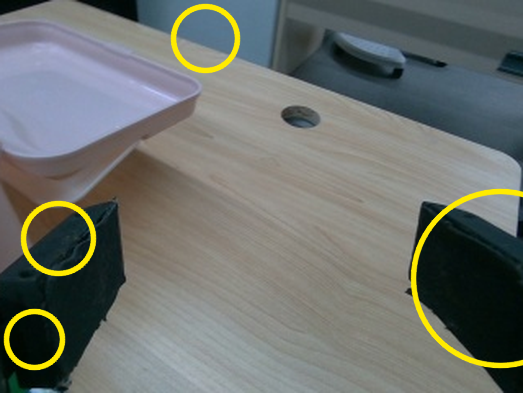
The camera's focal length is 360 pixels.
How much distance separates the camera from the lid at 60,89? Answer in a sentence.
From the viewpoint of this photo, the lid at 60,89 is 29.2 centimetres away.
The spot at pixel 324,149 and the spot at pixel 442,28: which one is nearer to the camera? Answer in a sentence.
Of the spot at pixel 324,149 and the spot at pixel 442,28, the lower depth value goes to the spot at pixel 324,149.
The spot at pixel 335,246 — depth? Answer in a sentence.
The distance from the camera to the spot at pixel 335,246 is 31.9 centimetres.
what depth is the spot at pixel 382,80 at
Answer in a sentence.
The spot at pixel 382,80 is at a depth of 181.4 centimetres.
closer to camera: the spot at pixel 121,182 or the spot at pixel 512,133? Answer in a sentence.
Of the spot at pixel 121,182 and the spot at pixel 512,133, nearest the camera position is the spot at pixel 121,182.
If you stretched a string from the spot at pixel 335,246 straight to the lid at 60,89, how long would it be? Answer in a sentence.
The vector from the spot at pixel 335,246 to the lid at 60,89 has a length of 27.5 centimetres.
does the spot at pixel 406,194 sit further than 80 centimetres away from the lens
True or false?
False
